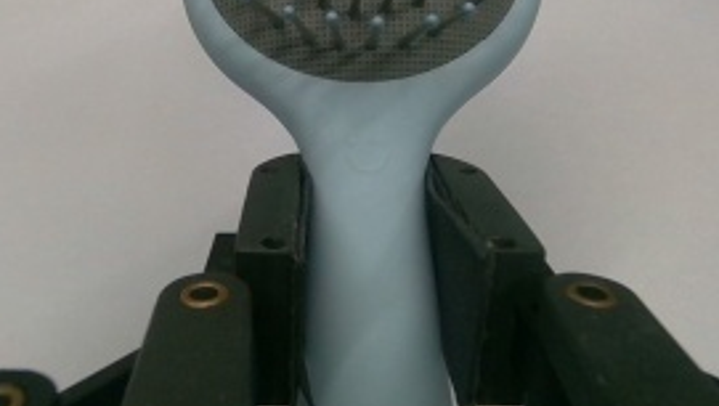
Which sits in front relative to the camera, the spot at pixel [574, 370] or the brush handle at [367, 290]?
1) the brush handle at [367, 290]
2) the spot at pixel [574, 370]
2)

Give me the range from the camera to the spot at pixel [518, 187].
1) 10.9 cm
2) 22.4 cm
2)

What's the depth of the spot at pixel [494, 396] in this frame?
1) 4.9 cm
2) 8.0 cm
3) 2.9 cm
2)

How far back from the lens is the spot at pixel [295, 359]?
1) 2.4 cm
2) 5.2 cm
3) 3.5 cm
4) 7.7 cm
4)

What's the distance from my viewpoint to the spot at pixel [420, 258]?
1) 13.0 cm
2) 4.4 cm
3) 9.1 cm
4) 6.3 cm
3)

